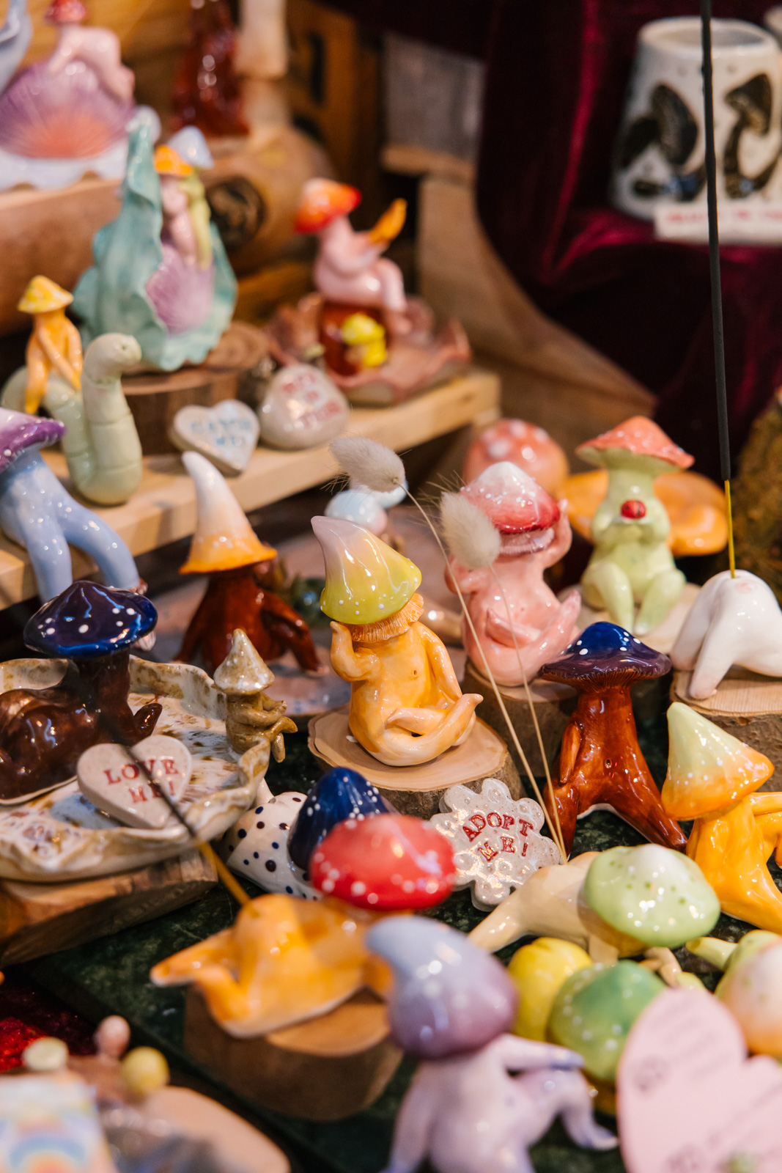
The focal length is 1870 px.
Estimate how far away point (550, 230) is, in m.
0.921
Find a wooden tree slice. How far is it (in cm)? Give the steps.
Pixel: (301, 1058)
Endpoints: (187, 1049), (398, 1065)
Apparent size = sqrt((398 - 187)**2 + (1065 - 1049)**2) = 212 px
Real size ~ 6.6 cm
Distance from the camera = focal length * real size / apparent size = 1870 * 6.6 / 212 = 58.2 cm
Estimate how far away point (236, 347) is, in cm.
84.8
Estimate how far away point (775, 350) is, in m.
0.874
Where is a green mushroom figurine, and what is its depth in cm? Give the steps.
Pixel: (632, 526)
Endpoints: (635, 633), (637, 416)
Apparent size = sqrt((637 - 635)**2 + (633 - 416)**2) = 217 px
Real size ~ 8.9 cm
Distance from the camera = focal length * real size / apparent size = 1870 * 8.9 / 217 = 76.7 cm
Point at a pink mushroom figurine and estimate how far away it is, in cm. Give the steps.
Pixel: (517, 578)
Endpoints: (515, 465), (519, 683)
Apparent size = sqrt((519 - 515)**2 + (683 - 465)**2) = 218 px
Real size ~ 8.5 cm
Distance from the camera = focal length * real size / apparent size = 1870 * 8.5 / 218 = 72.9 cm
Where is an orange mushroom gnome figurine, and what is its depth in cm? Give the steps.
Pixel: (389, 651)
Endpoints: (333, 517), (429, 759)
Apparent size = sqrt((429 - 333)**2 + (759 - 517)**2) = 260 px
Real size ~ 9.4 cm
Distance from the camera = focal length * real size / apparent size = 1870 * 9.4 / 260 = 67.6 cm
